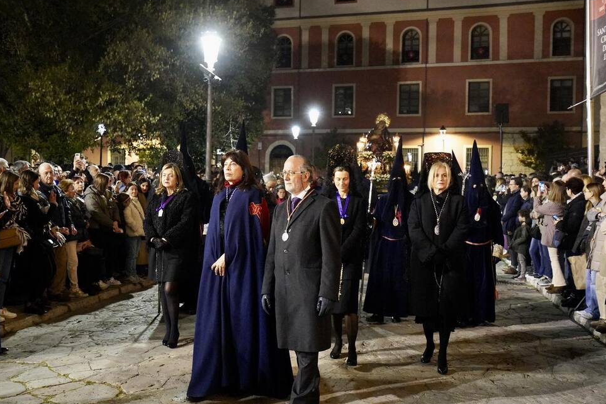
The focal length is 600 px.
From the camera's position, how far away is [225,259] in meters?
4.94

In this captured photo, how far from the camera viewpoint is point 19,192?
23.4 feet

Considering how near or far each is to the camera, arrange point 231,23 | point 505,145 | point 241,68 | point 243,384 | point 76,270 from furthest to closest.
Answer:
point 505,145, point 241,68, point 231,23, point 76,270, point 243,384

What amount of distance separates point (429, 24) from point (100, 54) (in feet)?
76.9

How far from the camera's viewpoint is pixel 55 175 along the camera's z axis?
373 inches

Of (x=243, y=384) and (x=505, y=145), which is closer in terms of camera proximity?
(x=243, y=384)

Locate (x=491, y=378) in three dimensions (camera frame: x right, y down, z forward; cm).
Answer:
(175, 165, 558)

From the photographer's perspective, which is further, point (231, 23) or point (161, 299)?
point (231, 23)

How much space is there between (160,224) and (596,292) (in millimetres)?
5328

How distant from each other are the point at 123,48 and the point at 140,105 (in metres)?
1.74

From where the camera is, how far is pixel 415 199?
19.7ft

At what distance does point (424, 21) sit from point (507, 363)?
3330cm

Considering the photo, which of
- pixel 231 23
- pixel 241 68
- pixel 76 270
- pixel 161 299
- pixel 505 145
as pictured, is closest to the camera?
pixel 161 299

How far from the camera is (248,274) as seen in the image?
16.2ft

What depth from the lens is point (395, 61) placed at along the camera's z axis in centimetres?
3720

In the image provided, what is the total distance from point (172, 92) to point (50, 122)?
450 cm

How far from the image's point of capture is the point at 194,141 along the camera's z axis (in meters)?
26.4

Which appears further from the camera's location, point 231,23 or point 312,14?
point 312,14

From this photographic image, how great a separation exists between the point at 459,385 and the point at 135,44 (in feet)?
50.8

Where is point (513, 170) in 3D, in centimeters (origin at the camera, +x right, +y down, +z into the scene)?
(1228, -186, 3494)

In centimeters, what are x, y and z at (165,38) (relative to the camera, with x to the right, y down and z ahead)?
(-445, -532, 1939)

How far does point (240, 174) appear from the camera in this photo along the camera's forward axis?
509 centimetres

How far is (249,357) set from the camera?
4839 millimetres
